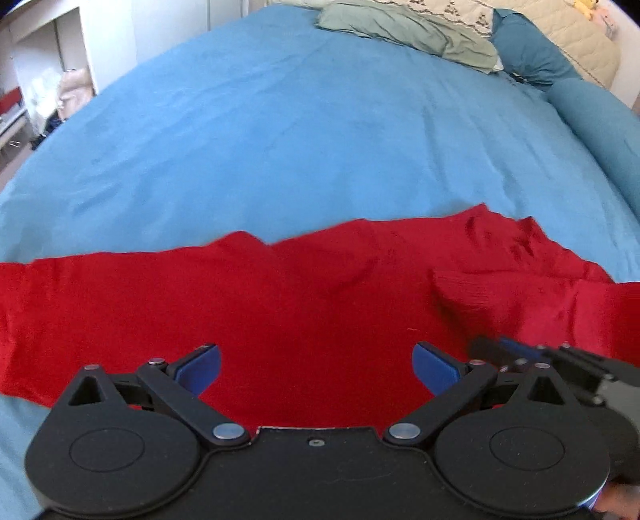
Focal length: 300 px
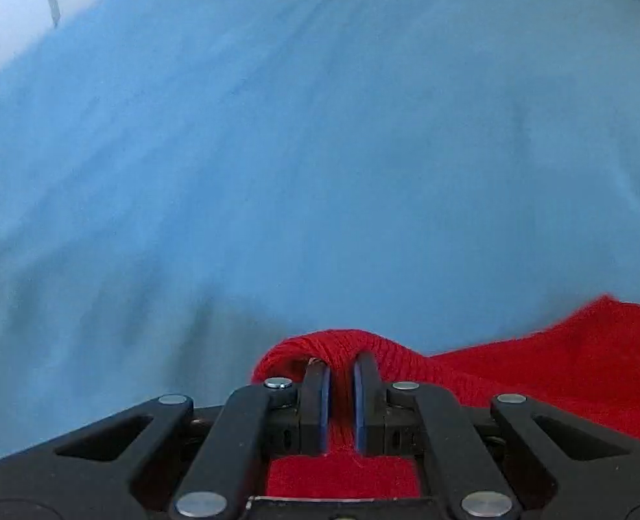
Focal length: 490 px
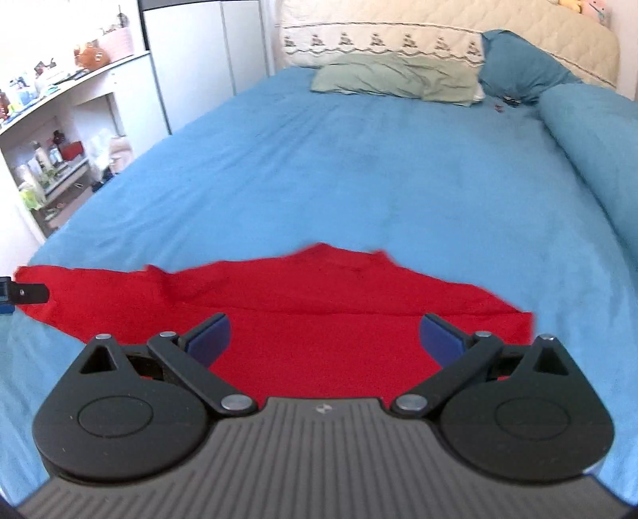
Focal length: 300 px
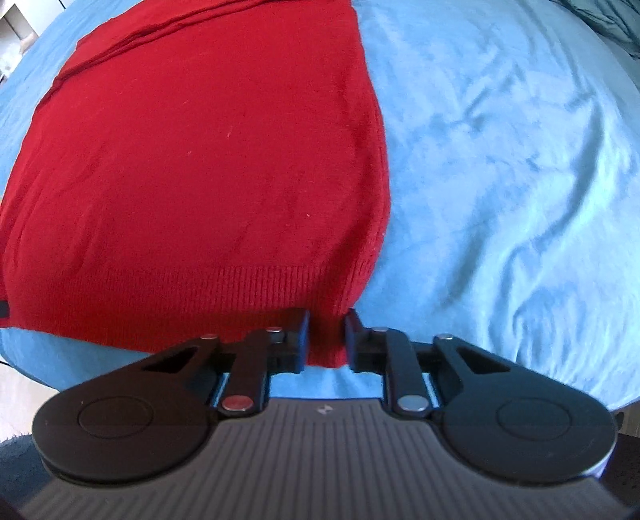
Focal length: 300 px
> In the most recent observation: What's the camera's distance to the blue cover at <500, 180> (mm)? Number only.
171
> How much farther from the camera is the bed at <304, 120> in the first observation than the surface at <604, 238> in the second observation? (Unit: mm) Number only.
56
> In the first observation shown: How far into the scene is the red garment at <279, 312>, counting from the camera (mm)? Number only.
186
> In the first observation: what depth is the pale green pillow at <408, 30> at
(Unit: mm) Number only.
667
